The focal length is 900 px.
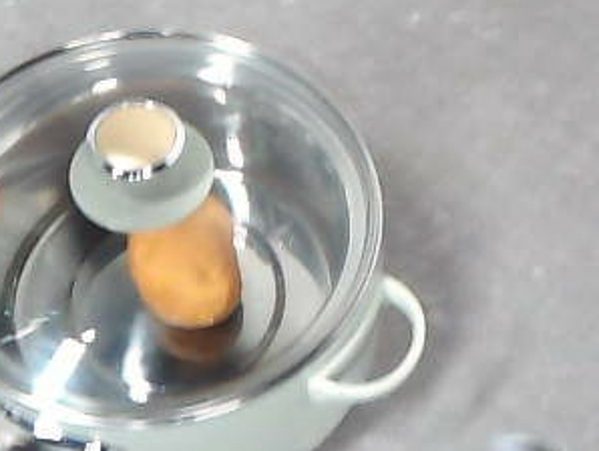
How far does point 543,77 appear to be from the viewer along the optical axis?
69.8cm

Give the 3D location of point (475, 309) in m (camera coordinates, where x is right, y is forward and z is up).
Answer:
(0.115, 0.590, -0.055)

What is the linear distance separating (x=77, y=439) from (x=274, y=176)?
20.5 centimetres

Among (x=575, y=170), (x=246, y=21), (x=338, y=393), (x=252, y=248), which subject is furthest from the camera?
(x=246, y=21)

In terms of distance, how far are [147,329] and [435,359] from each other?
18.1 cm

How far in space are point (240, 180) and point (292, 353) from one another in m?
0.164

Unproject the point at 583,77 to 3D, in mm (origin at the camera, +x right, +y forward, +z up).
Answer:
(214, 697, 111)

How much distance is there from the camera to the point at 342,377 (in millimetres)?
447

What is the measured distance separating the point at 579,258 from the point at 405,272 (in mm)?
117

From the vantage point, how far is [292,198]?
1.802 feet

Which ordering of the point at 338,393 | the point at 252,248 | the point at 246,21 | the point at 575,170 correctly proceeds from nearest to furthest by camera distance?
1. the point at 338,393
2. the point at 252,248
3. the point at 575,170
4. the point at 246,21

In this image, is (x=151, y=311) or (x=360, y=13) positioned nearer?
(x=151, y=311)

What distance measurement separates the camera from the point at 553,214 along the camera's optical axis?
24.79 inches

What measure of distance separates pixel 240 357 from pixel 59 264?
127 mm

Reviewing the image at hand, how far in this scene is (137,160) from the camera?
415 mm

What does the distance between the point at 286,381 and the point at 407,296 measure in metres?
0.080

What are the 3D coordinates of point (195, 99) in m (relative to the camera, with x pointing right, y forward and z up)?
(-0.060, 0.531, 0.073)

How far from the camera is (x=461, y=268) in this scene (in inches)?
23.91

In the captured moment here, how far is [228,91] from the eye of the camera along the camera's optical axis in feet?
1.715

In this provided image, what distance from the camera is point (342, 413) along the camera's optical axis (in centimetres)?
51.0

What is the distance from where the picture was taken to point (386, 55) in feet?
2.344

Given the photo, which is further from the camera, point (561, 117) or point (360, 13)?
point (360, 13)
